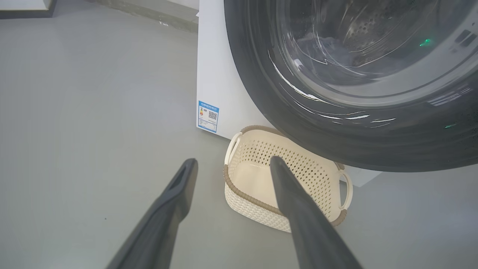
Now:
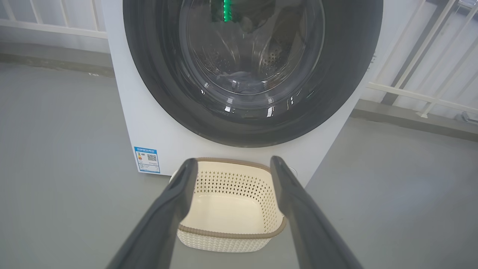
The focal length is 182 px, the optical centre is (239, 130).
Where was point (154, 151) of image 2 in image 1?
[217, 110]
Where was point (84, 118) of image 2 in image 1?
[152, 65]
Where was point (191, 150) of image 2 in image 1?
[251, 117]
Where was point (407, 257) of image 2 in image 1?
out of view
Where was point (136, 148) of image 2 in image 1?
[200, 103]
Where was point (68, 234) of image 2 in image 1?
[130, 168]
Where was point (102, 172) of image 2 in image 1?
[164, 119]
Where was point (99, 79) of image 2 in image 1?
[168, 29]
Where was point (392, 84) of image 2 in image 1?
out of view
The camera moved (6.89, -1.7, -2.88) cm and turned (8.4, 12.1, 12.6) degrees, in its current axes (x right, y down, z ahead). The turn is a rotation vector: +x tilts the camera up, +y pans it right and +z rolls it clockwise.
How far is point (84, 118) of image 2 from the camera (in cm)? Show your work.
Match in image 1: (152, 65)
Lens distortion: too large to triangulate
Estimated depth ≈ 71.8 cm
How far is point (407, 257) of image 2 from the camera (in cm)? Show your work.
Match in image 1: out of view, so can't triangulate
Estimated depth ≈ 49.4 cm
